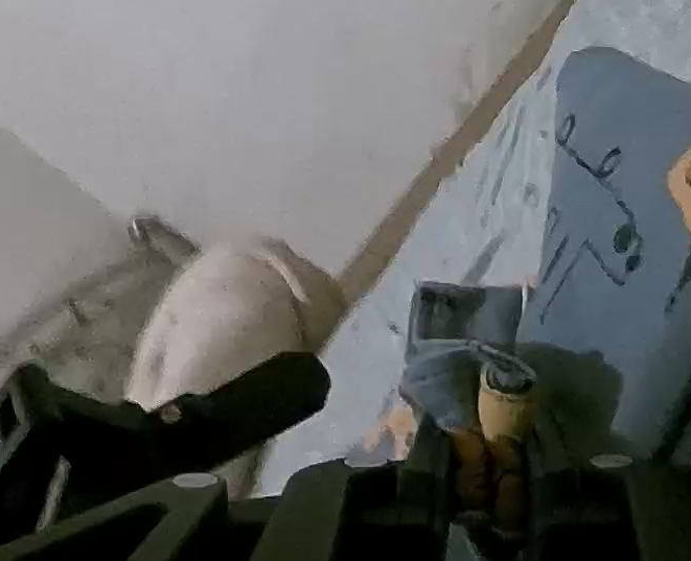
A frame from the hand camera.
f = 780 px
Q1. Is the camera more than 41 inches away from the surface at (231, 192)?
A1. Yes

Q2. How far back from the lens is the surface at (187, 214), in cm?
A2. About 222.7 centimetres

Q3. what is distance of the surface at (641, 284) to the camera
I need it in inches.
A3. About 6.0 inches

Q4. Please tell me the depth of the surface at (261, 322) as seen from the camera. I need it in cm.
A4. About 111.9 centimetres

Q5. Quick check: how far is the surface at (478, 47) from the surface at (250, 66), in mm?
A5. About 561 millimetres

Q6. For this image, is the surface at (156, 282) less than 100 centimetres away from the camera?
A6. No

